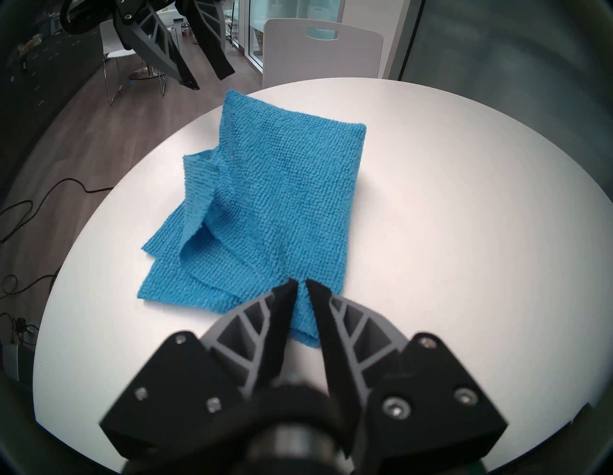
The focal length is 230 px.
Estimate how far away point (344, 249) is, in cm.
13.6
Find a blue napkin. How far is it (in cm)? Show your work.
Location: (262, 216)
Edges: (185, 192), (347, 238)
Size in pixels = √((347 - 185)² + (238 - 192)²) = 168 px
Real size ≈ 9.7 cm
Distance = focal length × real size / size in pixels = 230 × 9.7 / 168 = 13.3 cm
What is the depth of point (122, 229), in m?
0.13
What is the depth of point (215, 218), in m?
0.14
